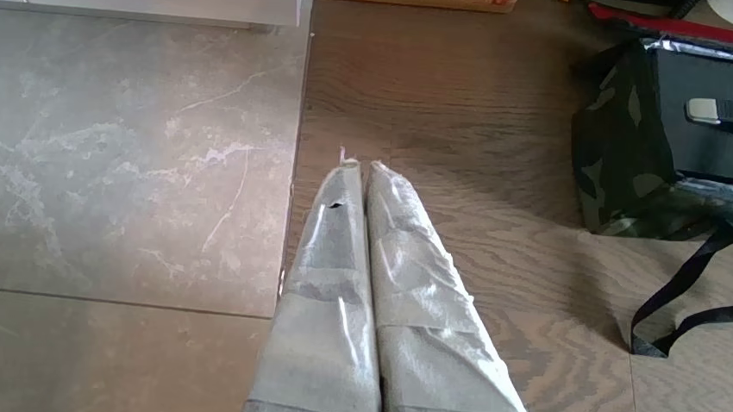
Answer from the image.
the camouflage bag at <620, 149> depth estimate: 69.0 cm
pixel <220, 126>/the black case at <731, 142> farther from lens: pixel <220, 126>
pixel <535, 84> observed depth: 84.0 cm
